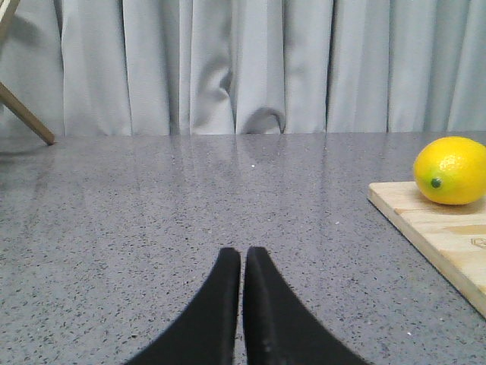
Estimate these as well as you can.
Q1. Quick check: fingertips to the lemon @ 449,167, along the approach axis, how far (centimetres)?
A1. Around 21.0cm

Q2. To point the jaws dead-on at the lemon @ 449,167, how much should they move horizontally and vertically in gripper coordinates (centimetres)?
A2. Right 18.4cm; down 4.4cm

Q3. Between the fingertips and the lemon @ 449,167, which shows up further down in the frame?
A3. The fingertips

